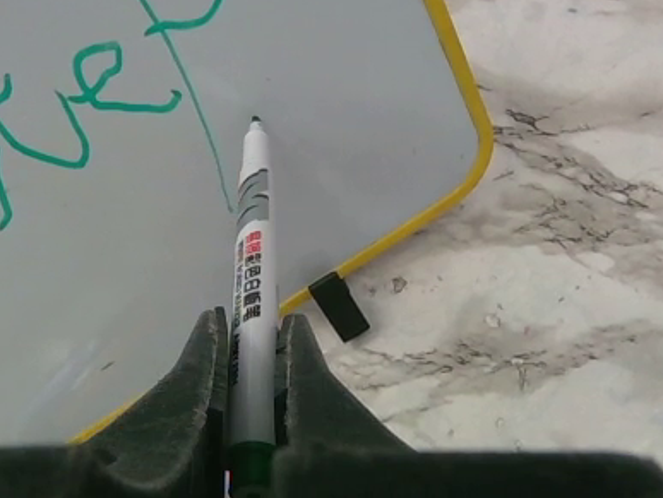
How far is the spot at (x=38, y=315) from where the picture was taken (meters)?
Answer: About 0.234 meters from the camera.
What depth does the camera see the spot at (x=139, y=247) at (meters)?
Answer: 0.232 meters.
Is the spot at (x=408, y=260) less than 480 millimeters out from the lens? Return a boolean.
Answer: True
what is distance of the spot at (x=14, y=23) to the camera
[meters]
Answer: Estimated at 0.177 meters.
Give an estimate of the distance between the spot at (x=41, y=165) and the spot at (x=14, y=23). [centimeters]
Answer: About 4.4 centimeters.
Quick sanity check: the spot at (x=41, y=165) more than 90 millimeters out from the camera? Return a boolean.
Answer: True
